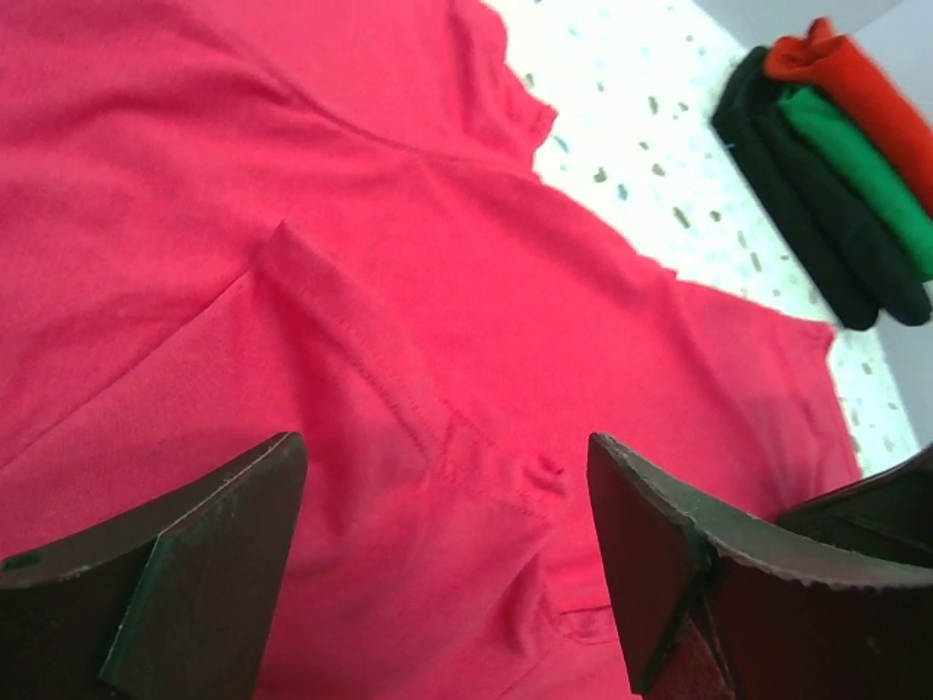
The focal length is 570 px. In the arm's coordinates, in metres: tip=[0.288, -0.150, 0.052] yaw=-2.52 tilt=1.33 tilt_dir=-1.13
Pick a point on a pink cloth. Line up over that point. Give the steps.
Pink cloth: at (445, 321)
Spot straight below the gripper: (382, 471)
Error right in the picture ≈ 0.032 m
Error up in the picture ≈ 0.068 m
Picture right, in the arm's axes = (cos(yaw), sin(yaw)) = (cos(-2.52), sin(-2.52)) = (-0.813, -0.582)
Picture up, in the arm's axes = (-sin(yaw), cos(yaw)) = (0.582, -0.813)
Move = error right · picture right + error up · picture up = 0.032 · (-0.813, -0.582) + 0.068 · (0.582, -0.813) = (0.014, -0.074) m
Target = tip + move = (0.288, -0.150) + (0.014, -0.074) = (0.302, -0.224) m
Length of the move = √(0.014² + (-0.074)²) = 0.075 m
Already lined up (within 0.02 m)? 0.075 ≥ 0.02, so no
